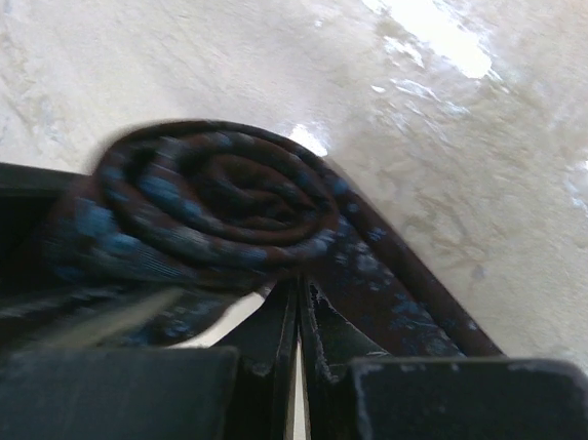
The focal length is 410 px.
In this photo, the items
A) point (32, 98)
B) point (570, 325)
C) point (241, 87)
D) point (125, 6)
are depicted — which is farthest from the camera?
point (32, 98)

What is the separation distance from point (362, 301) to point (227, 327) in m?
0.08

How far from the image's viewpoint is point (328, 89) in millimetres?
160

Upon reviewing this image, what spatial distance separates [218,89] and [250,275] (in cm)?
11.7

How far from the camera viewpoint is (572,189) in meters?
0.12

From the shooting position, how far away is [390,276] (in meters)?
0.15

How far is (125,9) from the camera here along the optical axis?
0.21m

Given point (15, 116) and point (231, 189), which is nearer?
point (231, 189)

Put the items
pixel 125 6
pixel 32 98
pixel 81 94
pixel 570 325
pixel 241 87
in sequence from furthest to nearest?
pixel 32 98 > pixel 81 94 > pixel 125 6 > pixel 241 87 > pixel 570 325

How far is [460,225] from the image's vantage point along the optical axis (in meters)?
0.14

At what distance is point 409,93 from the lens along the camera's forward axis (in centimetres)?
14.5

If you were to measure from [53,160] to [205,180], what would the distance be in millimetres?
199

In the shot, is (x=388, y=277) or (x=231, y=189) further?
(x=388, y=277)

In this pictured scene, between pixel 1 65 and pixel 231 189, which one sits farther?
pixel 1 65

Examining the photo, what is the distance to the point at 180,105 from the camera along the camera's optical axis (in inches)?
7.79

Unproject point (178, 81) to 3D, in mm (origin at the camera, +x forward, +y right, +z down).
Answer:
(196, -56, -66)

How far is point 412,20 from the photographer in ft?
0.46

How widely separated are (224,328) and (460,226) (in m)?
0.12

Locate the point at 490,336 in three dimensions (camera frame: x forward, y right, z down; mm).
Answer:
(143, 71, 43)

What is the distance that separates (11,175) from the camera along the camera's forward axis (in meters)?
0.08

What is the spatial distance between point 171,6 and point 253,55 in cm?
5.3

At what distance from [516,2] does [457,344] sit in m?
0.12

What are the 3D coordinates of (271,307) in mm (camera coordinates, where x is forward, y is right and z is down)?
(109, -6, 24)
